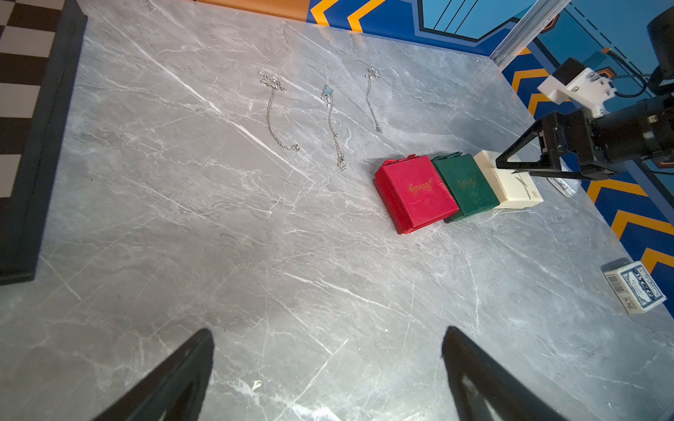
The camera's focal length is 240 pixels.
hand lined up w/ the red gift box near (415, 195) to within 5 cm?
No.

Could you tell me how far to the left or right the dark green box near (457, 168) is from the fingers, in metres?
0.189 m right.

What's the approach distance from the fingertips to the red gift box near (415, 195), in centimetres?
21.3 cm.

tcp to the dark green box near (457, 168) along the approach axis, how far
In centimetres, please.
27.3 cm.

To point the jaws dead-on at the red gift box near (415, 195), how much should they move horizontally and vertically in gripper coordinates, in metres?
0.110 m right / 0.037 m down.

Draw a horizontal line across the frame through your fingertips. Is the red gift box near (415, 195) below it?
No.

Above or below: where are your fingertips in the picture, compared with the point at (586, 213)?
Below.

